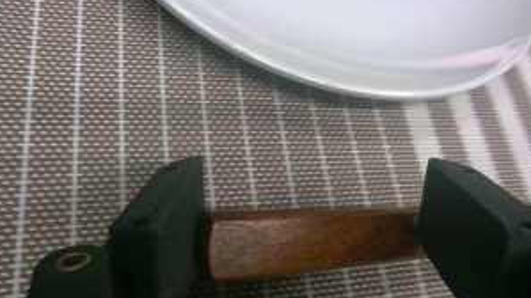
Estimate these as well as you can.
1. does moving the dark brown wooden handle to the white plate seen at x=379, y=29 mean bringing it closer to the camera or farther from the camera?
farther
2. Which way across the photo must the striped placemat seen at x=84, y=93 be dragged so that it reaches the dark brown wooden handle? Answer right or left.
right
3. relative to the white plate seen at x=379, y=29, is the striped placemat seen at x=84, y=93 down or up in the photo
down
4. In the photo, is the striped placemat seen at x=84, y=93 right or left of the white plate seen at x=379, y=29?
left
